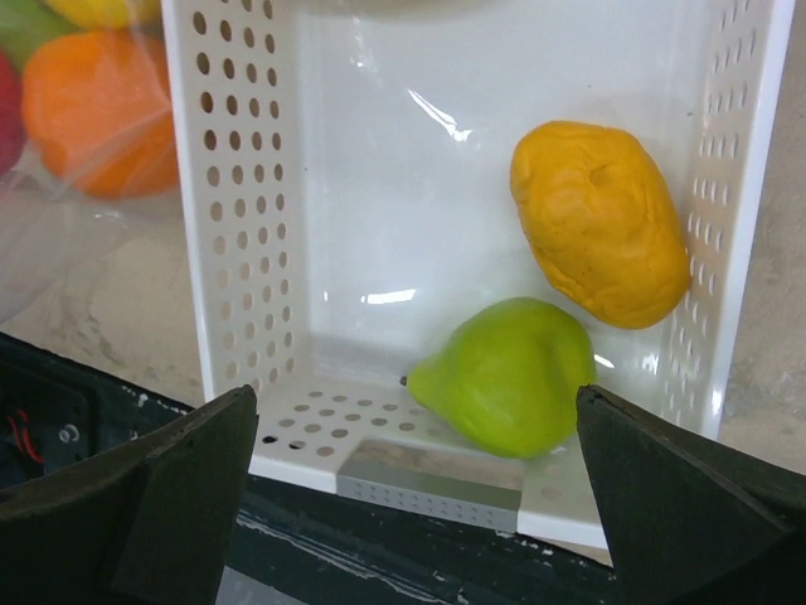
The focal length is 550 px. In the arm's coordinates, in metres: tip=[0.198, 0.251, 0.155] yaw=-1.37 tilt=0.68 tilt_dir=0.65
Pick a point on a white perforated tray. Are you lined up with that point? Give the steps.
White perforated tray: pixel (359, 103)
Where the gripper would land if it went straight down: (485, 334)
Gap right in the image ≈ -0.077 m
Gap up in the image ≈ 0.101 m
Image right, in the arm's axes = (cos(yaw), sin(yaw)) = (cos(-1.37), sin(-1.37)) = (0.199, -0.980)
Image up, in the arm's axes = (-sin(yaw), cos(yaw)) = (0.980, 0.199)
Move = gap right * image right + gap up * image up = -0.077 * (0.199, -0.980) + 0.101 * (0.980, 0.199) = (0.084, 0.096) m
Goal = tip + move = (0.198, 0.251) + (0.084, 0.096) = (0.282, 0.347) m
Length of the move = sqrt(0.084^2 + 0.096^2) = 0.128 m
Lined up (within 0.02 m)? 0.128 >= 0.02, so no
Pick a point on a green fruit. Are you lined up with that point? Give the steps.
Green fruit: pixel (511, 368)
Where the gripper would land if it went straight down: (485, 334)
Gap right in the image ≈ 0.013 m
Gap up in the image ≈ -0.011 m
Image right, in the arm's axes = (cos(yaw), sin(yaw)) = (cos(-1.37), sin(-1.37)) = (0.199, -0.980)
Image up, in the arm's axes = (-sin(yaw), cos(yaw)) = (0.980, 0.199)
Move = gap right * image right + gap up * image up = 0.013 * (0.199, -0.980) + (-0.011) * (0.980, 0.199) = (-0.008, -0.015) m
Goal = tip + move = (0.198, 0.251) + (-0.008, -0.015) = (0.190, 0.236) m
Length of the move = sqrt((-0.008)^2 + (-0.015)^2) = 0.017 m
Lined up (within 0.02 m)? 0.017 < 0.02, so yes
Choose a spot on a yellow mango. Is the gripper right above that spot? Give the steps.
Yellow mango: pixel (600, 223)
Where the gripper would land if it went straight down: (485, 334)
Gap right in the image ≈ 0.043 m
Gap up in the image ≈ 0.046 m
Image right, in the arm's axes = (cos(yaw), sin(yaw)) = (cos(-1.37), sin(-1.37)) = (0.199, -0.980)
Image up, in the arm's axes = (-sin(yaw), cos(yaw)) = (0.980, 0.199)
Move = gap right * image right + gap up * image up = 0.043 * (0.199, -0.980) + 0.046 * (0.980, 0.199) = (0.054, -0.033) m
Goal = tip + move = (0.198, 0.251) + (0.054, -0.033) = (0.252, 0.218) m
Length of the move = sqrt(0.054^2 + (-0.033)^2) = 0.063 m
Lined up (within 0.02 m)? 0.063 >= 0.02, so no
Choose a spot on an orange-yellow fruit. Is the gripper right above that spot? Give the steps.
Orange-yellow fruit: pixel (100, 126)
Where the gripper would land if it went straight down: (485, 334)
Gap right in the image ≈ -0.154 m
Gap up in the image ≈ 0.084 m
Image right, in the arm's axes = (cos(yaw), sin(yaw)) = (cos(-1.37), sin(-1.37)) = (0.199, -0.980)
Image up, in the arm's axes = (-sin(yaw), cos(yaw)) = (0.980, 0.199)
Move = gap right * image right + gap up * image up = -0.154 * (0.199, -0.980) + 0.084 * (0.980, 0.199) = (0.052, 0.168) m
Goal = tip + move = (0.198, 0.251) + (0.052, 0.168) = (0.250, 0.419) m
Length of the move = sqrt(0.052^2 + 0.168^2) = 0.176 m
Lined up (within 0.02 m)? 0.176 >= 0.02, so no
